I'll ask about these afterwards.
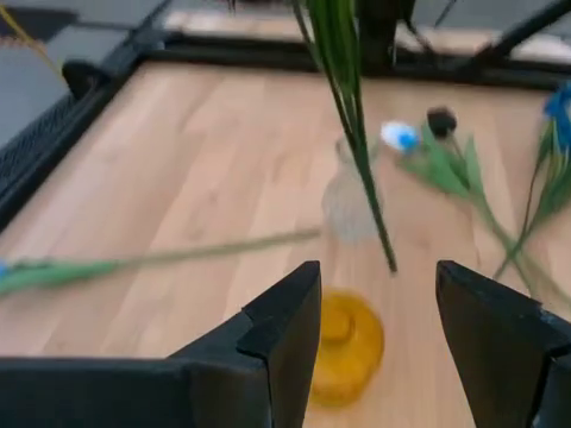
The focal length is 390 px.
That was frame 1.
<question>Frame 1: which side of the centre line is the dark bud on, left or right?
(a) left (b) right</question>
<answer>b</answer>
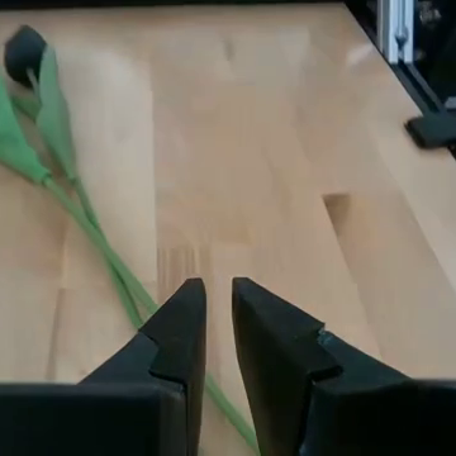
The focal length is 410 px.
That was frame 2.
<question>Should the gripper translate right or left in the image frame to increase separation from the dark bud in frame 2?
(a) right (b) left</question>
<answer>a</answer>
